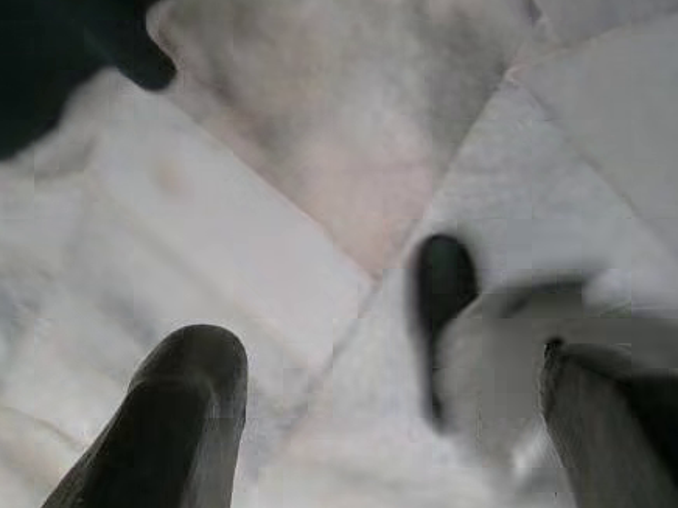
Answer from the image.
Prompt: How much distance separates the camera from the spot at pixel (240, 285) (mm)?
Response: Around 630 mm.

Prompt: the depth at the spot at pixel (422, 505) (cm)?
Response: Its depth is about 62.8 cm.

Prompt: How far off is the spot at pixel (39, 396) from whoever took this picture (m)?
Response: Depth: 0.653 m.

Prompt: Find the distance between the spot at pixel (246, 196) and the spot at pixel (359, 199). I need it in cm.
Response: Close to 11.2 cm.

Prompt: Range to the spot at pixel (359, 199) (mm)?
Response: The spot at pixel (359, 199) sits about 617 mm away.

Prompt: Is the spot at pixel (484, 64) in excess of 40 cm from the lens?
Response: yes

